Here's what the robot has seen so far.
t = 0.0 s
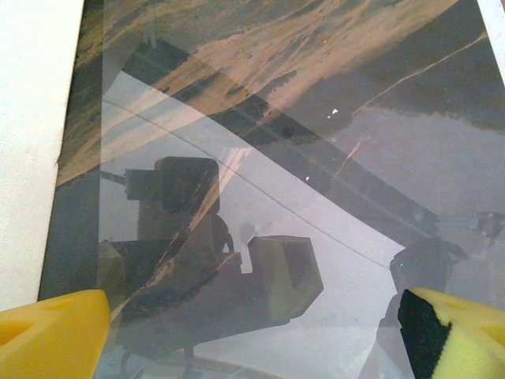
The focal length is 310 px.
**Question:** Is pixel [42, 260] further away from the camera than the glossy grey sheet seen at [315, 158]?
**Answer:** no

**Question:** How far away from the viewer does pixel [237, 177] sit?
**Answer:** around 120 mm

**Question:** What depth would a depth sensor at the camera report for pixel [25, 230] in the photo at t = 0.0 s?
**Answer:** around 105 mm

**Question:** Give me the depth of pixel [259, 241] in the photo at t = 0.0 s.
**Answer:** around 122 mm

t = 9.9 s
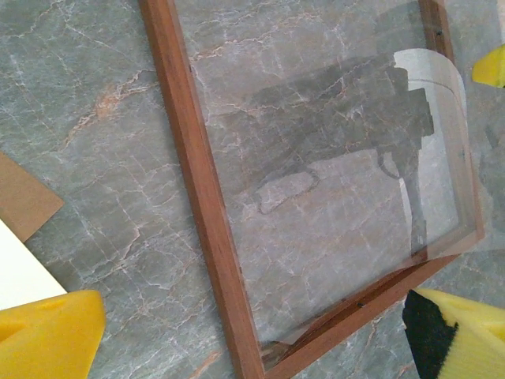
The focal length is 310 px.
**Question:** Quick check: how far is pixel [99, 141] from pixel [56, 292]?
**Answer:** around 81 mm

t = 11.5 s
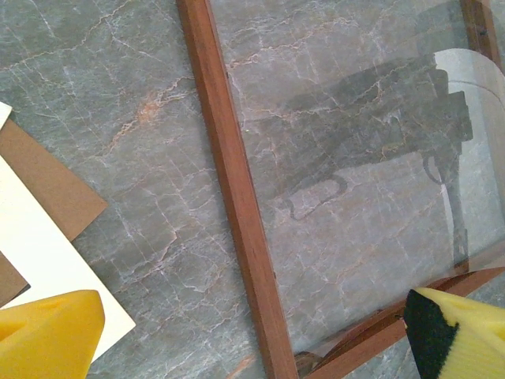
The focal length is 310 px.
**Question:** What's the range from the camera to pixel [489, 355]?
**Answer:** around 61 mm

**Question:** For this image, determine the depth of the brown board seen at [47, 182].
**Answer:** around 156 mm

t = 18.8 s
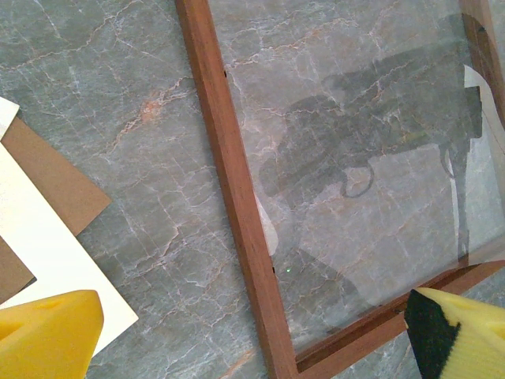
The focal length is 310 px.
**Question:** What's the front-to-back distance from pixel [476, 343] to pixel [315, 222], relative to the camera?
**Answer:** around 167 mm

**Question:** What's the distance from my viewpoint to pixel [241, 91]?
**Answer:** around 212 mm

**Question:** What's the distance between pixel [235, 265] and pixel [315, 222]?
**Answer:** around 69 mm

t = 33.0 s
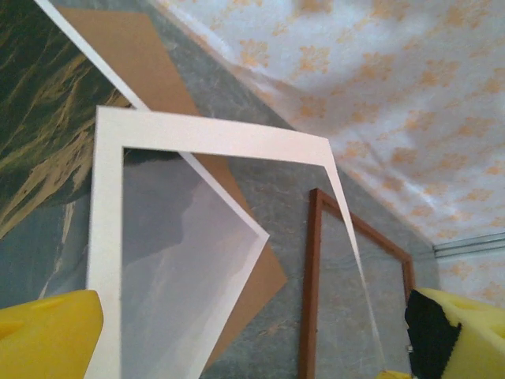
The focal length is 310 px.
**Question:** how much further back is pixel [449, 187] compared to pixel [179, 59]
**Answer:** around 248 mm

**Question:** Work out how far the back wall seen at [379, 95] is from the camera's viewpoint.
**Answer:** around 513 mm

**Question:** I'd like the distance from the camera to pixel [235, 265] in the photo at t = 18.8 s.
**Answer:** around 203 mm

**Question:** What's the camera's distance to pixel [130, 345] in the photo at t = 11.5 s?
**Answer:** around 170 mm

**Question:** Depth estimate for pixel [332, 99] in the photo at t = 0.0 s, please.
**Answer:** around 128 mm

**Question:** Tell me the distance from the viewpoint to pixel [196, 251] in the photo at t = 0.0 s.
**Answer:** around 117 mm

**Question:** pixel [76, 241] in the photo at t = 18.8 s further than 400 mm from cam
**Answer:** no

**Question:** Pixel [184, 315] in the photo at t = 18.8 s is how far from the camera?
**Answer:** around 187 mm

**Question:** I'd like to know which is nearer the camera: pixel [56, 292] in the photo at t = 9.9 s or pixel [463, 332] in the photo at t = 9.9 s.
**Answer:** pixel [463, 332] in the photo at t = 9.9 s

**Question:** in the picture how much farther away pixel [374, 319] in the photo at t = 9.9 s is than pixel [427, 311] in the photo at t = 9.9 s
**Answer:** around 198 mm

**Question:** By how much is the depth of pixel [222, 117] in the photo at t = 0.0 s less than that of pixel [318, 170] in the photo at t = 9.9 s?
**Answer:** 134 mm

